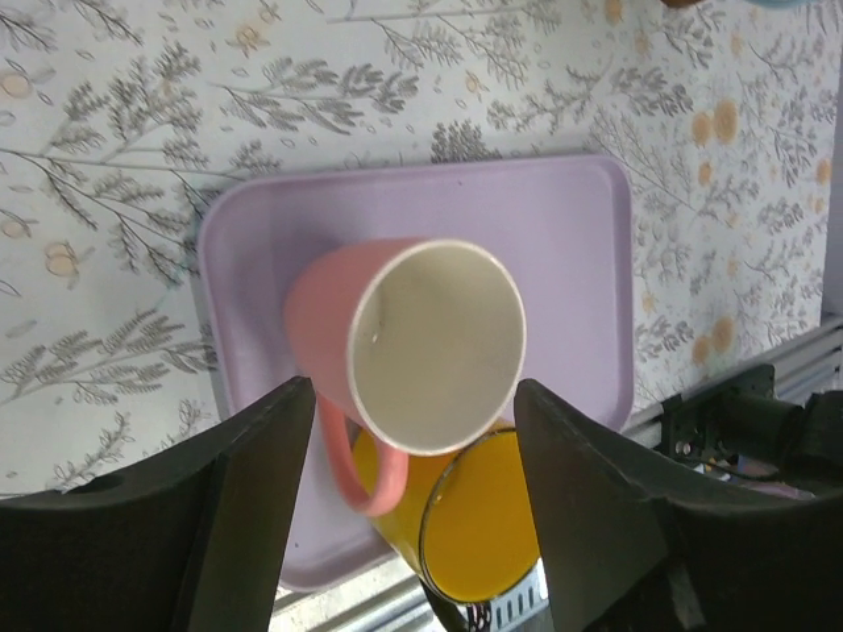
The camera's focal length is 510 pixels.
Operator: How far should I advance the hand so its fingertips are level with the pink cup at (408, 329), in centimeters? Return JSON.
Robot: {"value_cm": 8.5}
